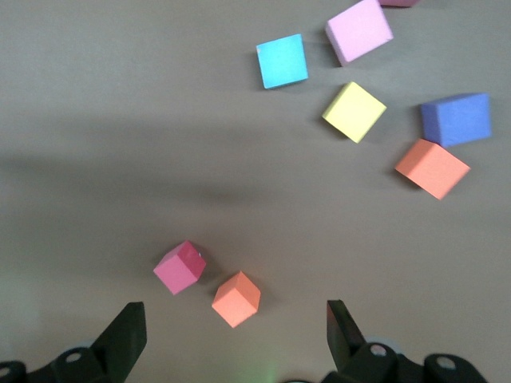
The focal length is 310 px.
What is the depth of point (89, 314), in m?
0.68
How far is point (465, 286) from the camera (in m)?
0.54
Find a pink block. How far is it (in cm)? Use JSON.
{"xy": [180, 269], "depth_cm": 53.7}
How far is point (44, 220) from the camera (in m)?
0.62
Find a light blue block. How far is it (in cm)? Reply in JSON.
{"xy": [281, 56], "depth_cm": 42.2}
